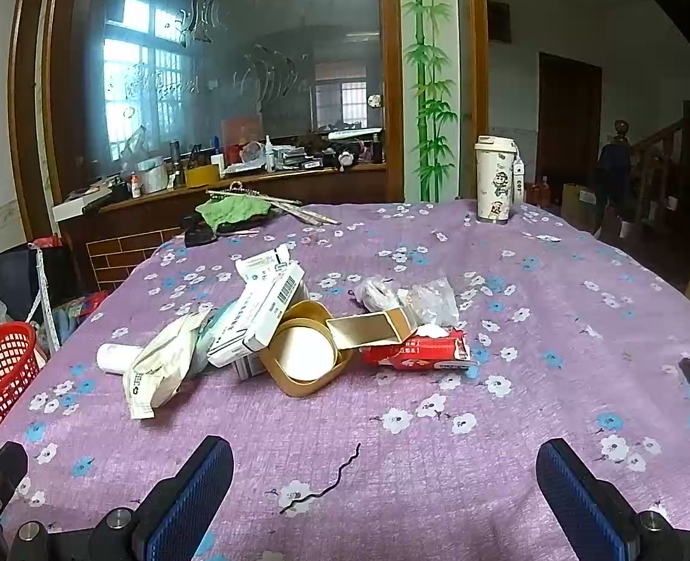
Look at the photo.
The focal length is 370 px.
Q: Give the depth of the point at <96, 297> relative to the camera. Tell me briefly.
A: Looks like 1.077 m.
Q: Which is the more distant of the point at <548, 295> and the point at <367, 200>? Tell me briefly.
A: Farther: the point at <367, 200>
Q: Distance of the point at <367, 200> relative to the point at <96, 297>? Tell me briefly.
A: They're about 0.959 m apart.
Q: From the viewpoint of this shot, is the point at <205, 123> under 0.7 m away? Reply YES or NO.
A: NO.
